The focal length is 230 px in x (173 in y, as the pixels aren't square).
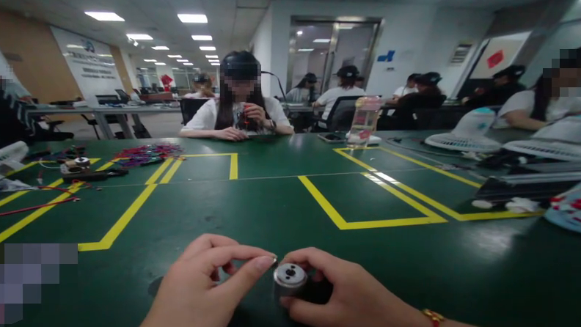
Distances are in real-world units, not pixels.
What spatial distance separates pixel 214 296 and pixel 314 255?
0.104 metres

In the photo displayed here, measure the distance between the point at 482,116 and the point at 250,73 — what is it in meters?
0.984

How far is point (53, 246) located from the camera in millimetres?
233

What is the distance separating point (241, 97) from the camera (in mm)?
1170

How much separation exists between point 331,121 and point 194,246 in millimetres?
2526

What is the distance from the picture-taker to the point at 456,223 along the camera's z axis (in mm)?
407

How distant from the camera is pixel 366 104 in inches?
33.00

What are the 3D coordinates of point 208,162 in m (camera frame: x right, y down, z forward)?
(-0.256, -0.001, 0.688)

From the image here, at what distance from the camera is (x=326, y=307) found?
0.166 meters

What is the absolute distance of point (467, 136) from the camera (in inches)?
36.10

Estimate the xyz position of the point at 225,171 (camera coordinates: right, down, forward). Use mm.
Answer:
(-183, 31, 618)

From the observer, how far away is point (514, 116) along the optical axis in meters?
1.631

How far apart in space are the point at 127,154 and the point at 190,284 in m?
0.786

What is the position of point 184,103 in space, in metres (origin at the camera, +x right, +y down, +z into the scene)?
(-1.048, -0.766, 2.294)

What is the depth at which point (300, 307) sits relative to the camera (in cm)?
17.2

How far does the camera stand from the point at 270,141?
41.74 inches
